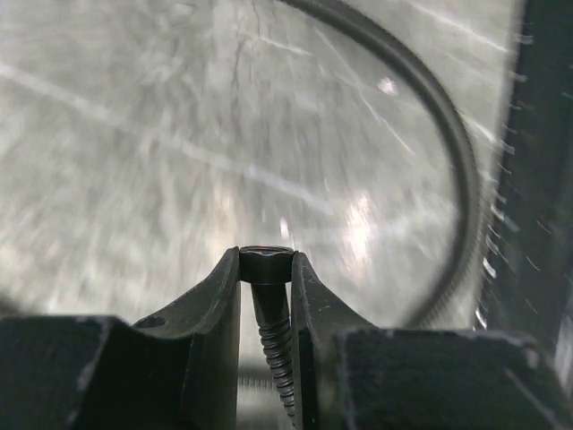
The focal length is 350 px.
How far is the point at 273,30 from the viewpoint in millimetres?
200

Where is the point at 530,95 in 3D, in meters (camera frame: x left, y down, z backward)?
(-0.149, -0.074, -0.210)

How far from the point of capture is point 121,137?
21.1 cm

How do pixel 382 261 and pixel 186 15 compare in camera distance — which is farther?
pixel 382 261

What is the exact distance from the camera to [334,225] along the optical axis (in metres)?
0.23

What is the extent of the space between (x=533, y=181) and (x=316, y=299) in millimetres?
203

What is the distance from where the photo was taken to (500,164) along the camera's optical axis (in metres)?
0.22

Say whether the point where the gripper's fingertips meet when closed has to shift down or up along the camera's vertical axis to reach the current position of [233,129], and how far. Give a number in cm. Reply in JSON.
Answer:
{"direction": "up", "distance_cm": 7.1}

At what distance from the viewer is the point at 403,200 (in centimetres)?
22.4

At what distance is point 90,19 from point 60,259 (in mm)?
148

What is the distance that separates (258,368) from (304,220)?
0.18 meters

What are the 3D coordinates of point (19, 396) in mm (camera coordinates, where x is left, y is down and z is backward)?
(23, 15, -30)

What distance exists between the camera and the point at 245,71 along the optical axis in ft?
0.67

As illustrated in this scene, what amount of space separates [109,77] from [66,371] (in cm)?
21.4

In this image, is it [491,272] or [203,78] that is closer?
[203,78]

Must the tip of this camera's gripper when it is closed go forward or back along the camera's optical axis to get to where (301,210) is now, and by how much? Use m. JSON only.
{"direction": "forward", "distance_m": 0.075}

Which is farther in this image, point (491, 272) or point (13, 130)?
point (491, 272)

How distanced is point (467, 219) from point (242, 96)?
0.16m

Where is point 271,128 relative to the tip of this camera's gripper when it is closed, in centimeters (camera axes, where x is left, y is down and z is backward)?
(0.2, -7.1, -6.3)

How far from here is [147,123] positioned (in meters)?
0.21

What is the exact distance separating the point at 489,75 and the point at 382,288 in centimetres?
14.8

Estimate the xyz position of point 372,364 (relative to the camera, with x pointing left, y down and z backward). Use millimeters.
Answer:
(-8, 13, -32)

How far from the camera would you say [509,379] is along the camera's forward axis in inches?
1.31

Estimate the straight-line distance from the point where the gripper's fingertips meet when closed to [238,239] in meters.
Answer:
0.08

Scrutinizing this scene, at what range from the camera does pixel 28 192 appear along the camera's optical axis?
0.712 ft
